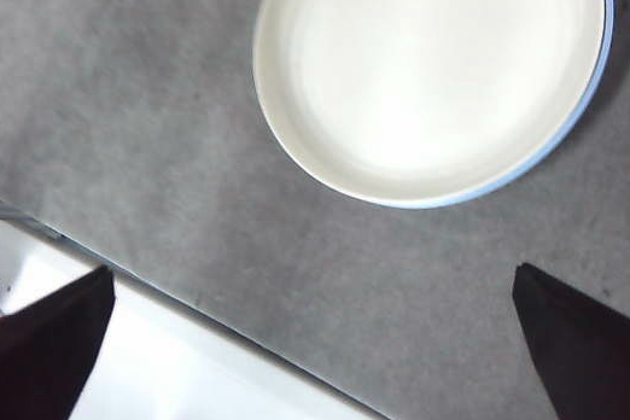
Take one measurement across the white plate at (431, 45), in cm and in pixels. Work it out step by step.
True size ≈ 21.8 cm
Edges: (255, 36), (610, 36)
Apparent size = 610 - 255 = 355 px
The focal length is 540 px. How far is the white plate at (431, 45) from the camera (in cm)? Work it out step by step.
Distance = focal length · true size / apparent size = 540 · 21.8 / 355 = 33.2 cm
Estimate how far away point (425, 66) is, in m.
0.331
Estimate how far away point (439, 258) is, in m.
0.314
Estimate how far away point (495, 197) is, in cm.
30.4
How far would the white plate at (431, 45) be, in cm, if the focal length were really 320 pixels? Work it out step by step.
Distance = focal length · true size / apparent size = 320 · 21.8 / 355 = 19.7 cm
